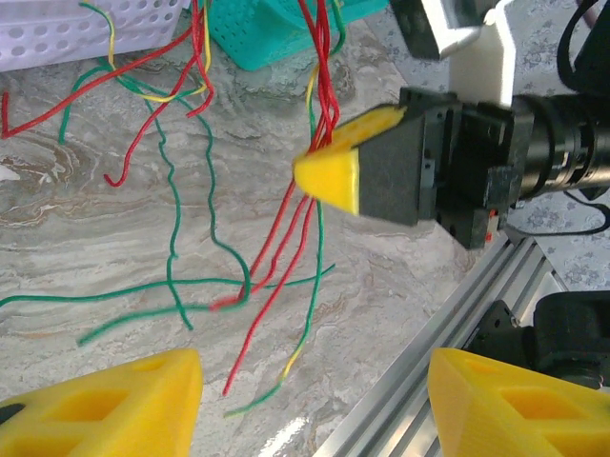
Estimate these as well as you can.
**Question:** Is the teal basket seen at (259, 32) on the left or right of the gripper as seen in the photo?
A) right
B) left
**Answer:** B) left

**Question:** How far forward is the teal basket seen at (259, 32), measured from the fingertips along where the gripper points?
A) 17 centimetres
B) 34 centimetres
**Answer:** B) 34 centimetres

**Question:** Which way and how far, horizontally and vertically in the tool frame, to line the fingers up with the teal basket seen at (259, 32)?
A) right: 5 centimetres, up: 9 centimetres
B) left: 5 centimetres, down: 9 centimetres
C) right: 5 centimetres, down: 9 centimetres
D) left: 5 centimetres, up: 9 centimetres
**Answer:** D) left: 5 centimetres, up: 9 centimetres

